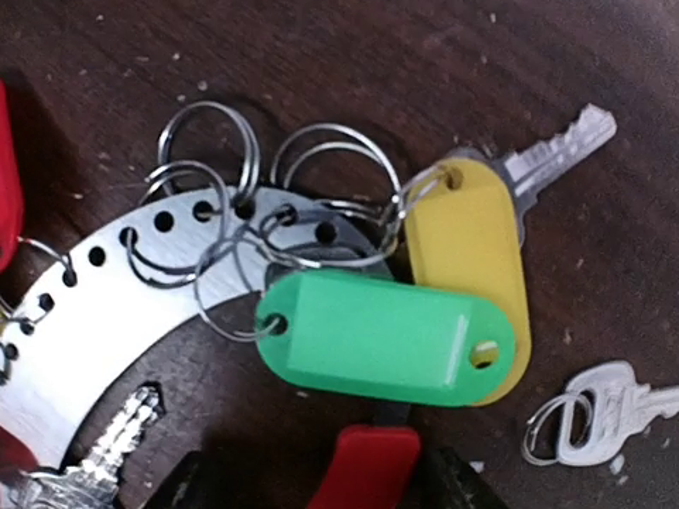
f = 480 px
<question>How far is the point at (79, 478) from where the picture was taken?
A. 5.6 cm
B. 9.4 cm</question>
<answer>B</answer>
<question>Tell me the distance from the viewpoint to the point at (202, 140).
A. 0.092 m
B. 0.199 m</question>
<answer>A</answer>
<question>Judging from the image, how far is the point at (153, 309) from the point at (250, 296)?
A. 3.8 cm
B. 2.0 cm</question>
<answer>B</answer>
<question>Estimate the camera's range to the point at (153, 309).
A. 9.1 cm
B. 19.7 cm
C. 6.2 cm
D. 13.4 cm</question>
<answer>A</answer>
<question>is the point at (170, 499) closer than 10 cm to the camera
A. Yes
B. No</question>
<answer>A</answer>
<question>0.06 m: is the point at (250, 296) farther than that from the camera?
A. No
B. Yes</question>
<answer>B</answer>
